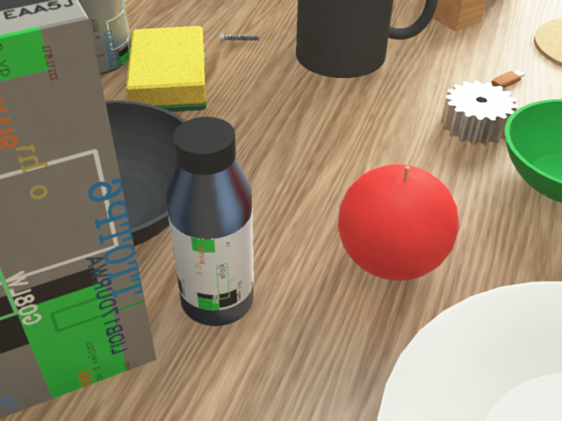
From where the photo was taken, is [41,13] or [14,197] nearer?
[41,13]

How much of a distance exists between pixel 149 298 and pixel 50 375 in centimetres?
8.2

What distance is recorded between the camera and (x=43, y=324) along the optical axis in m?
0.31

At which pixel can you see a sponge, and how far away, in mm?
(168, 68), 545 mm

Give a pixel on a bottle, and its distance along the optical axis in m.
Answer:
(211, 223), 0.331 m

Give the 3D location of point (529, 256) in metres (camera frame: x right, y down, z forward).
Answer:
(0.158, 0.030, 0.434)

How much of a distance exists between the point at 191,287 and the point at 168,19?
1.255 ft

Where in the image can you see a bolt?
(237, 38)

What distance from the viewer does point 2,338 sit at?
0.30 metres

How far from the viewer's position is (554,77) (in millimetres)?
590

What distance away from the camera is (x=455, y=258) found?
432 mm

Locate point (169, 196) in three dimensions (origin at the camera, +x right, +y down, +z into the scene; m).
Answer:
(-0.057, -0.007, 0.337)

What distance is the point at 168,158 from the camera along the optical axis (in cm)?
47.5

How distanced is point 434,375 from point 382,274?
6.8 cm

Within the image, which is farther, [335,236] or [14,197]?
[335,236]

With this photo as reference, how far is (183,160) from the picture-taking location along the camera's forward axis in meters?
0.32

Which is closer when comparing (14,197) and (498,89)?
(14,197)

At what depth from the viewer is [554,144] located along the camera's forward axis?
50.6 cm

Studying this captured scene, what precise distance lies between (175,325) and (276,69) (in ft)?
0.95

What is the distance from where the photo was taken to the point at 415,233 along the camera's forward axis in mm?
373
